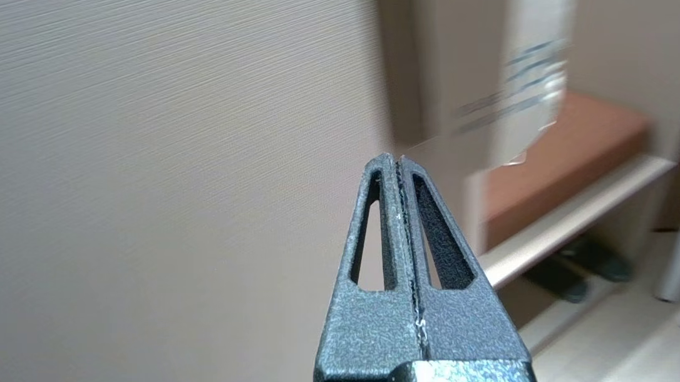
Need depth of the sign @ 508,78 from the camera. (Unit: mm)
233 mm
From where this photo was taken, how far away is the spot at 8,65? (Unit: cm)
16.1 cm
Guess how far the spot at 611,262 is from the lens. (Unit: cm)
101.8 cm
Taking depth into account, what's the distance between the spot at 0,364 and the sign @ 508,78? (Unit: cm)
30.6 cm
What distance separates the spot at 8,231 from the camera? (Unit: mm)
184 mm
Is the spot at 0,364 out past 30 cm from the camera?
nope
